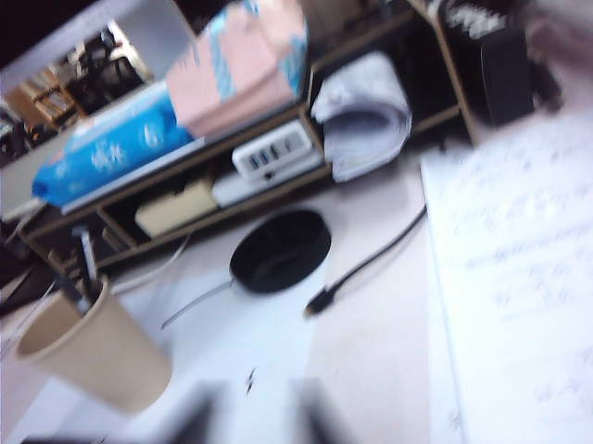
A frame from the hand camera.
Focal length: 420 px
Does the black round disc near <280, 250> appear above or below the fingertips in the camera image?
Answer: above
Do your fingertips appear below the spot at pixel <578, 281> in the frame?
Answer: yes
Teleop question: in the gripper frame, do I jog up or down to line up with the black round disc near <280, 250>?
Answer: down
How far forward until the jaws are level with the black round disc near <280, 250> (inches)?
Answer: 10.6
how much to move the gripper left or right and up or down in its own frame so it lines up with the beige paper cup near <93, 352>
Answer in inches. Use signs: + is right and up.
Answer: -5.4, -5.7
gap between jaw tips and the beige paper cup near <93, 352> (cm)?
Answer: 24.0
